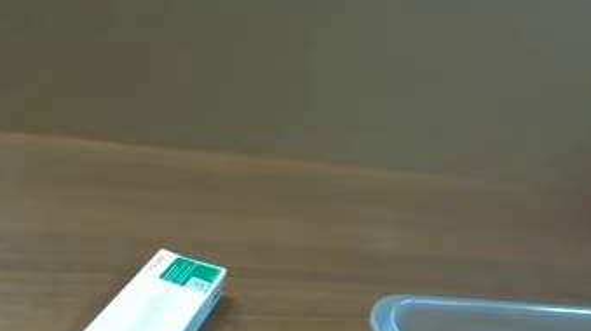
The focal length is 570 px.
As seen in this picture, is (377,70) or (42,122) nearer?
(42,122)

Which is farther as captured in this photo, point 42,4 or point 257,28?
point 257,28

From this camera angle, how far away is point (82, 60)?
548 mm

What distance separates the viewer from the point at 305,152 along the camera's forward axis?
64.7 cm

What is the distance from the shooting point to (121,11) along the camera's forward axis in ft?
1.760

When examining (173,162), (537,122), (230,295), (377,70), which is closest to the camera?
(230,295)

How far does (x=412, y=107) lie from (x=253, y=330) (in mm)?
363

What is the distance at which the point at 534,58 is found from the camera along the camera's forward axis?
25.83 inches

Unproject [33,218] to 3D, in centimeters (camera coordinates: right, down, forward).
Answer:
(-21.0, 4.2, 42.7)

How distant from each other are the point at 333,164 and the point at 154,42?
24.1cm

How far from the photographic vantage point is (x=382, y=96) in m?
0.638

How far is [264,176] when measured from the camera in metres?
0.589

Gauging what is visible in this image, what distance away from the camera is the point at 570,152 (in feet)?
2.370

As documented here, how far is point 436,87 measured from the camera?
647 millimetres

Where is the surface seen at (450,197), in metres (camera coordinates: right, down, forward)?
(0.162, 0.036, 0.645)

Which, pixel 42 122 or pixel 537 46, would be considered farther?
pixel 537 46

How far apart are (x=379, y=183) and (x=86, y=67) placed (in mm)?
332

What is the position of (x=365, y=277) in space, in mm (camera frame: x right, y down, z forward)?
(53, 89, 458)

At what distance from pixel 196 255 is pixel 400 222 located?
219 mm

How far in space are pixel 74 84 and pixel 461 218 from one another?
1.358 ft

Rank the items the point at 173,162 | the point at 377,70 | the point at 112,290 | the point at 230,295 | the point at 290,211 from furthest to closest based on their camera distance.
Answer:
1. the point at 377,70
2. the point at 173,162
3. the point at 290,211
4. the point at 230,295
5. the point at 112,290

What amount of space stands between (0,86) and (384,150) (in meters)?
0.419

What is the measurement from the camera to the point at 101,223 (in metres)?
0.442
